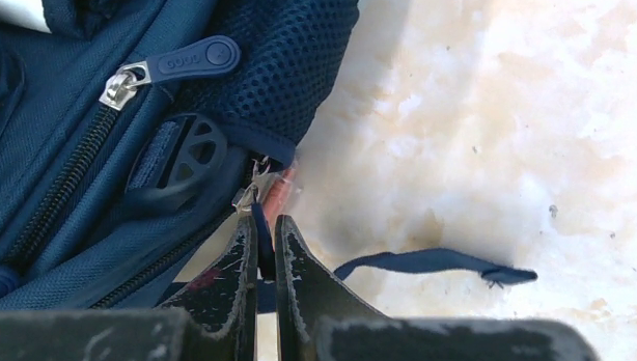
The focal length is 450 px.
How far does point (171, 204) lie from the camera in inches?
6.13

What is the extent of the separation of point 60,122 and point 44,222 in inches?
1.38

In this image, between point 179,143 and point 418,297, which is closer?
point 179,143

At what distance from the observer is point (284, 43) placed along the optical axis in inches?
6.31

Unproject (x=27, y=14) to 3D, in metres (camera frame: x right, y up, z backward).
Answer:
(-0.113, 0.065, -0.162)

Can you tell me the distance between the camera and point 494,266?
0.709ft

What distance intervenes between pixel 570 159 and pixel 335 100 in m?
0.115

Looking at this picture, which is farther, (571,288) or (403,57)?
(403,57)

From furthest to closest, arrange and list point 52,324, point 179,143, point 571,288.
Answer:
1. point 571,288
2. point 179,143
3. point 52,324

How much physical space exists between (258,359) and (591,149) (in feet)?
0.671

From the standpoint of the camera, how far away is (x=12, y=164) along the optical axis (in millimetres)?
149

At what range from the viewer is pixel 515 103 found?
224 millimetres

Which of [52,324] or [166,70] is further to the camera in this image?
[166,70]

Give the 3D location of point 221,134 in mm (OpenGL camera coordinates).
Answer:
(-33, 16, -152)

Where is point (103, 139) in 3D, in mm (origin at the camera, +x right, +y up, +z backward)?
(-76, 14, -152)

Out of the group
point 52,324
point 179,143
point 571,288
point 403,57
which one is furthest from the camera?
point 403,57

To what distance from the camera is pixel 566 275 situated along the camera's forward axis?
0.692 ft

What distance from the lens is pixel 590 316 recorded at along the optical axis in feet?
0.680

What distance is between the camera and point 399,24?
23.7cm

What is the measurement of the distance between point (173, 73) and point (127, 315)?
13.3 cm

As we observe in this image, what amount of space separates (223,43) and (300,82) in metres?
0.032

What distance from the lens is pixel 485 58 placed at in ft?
0.749

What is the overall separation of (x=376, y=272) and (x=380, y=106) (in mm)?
84
